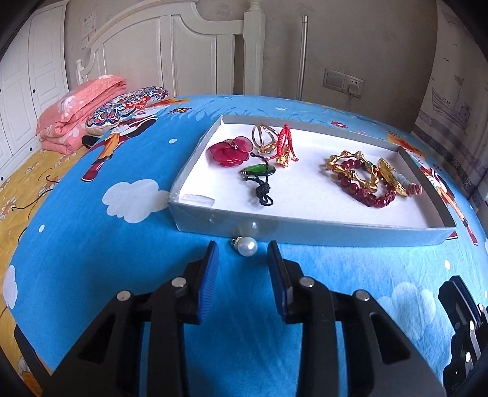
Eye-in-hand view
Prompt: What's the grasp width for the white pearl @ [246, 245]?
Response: 1.4 cm

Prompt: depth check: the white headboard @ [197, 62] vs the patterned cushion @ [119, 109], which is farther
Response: The white headboard

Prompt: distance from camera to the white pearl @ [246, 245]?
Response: 12.5 cm

